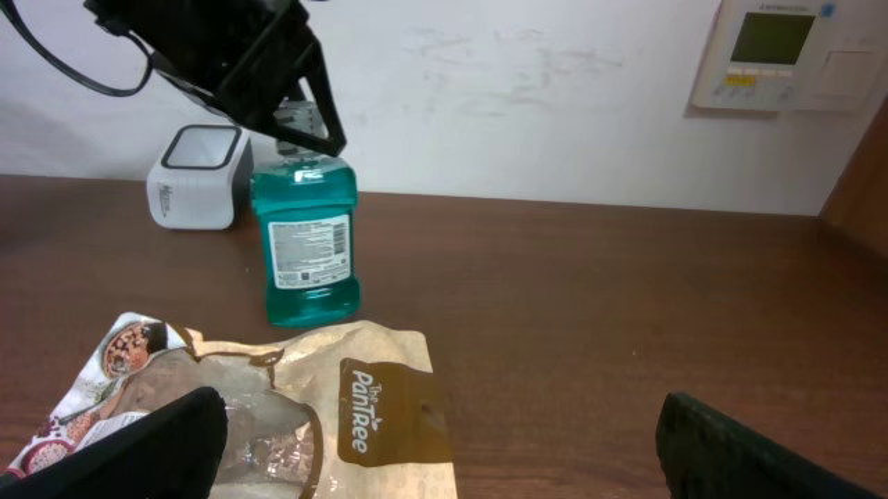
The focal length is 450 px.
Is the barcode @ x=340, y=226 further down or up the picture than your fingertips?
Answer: Up
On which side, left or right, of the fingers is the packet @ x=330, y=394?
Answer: Left
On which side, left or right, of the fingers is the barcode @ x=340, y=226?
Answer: Left
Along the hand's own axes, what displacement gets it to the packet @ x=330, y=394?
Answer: 6.8 cm left, 12.6 cm down, 14.2 cm forward
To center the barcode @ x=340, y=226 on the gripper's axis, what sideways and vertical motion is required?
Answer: 7.7 cm left, 5.5 cm down
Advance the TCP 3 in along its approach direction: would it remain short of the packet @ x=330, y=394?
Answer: Yes
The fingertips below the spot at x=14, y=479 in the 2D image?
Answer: No
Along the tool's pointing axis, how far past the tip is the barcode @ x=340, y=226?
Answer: 24.4 cm
